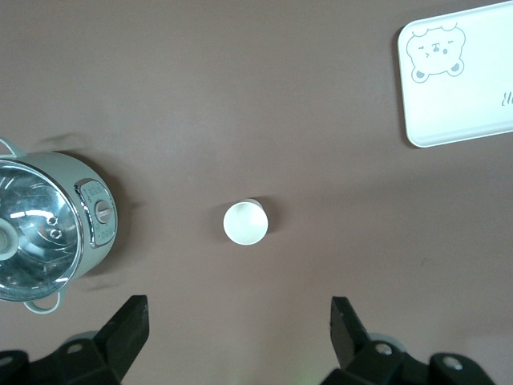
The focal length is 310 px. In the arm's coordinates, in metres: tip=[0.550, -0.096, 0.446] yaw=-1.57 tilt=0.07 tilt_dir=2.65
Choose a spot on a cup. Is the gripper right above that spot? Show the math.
Cup: at (244, 221)
Going straight down, the gripper lands at: (262, 192)
Error right in the image ≈ -0.029 m
Error up in the image ≈ -0.040 m
Image right, in the arm's axes = (cos(yaw), sin(yaw)) = (cos(-1.57), sin(-1.57)) = (0.001, -1.000)
Image up, in the arm's axes = (-sin(yaw), cos(yaw)) = (1.000, 0.001)
Move = error right × image right + error up × image up = -0.029 × (0.001, -1.000) + (-0.040) × (1.000, 0.001) = (-0.040, 0.029) m
New position = tip + move = (0.550, -0.096) + (-0.040, 0.029) = (0.510, -0.067) m
Distance to move = √((-0.040)² + 0.029²) = 0.049 m
Lined up (within 0.02 m)? 0.049 ≥ 0.02, so no
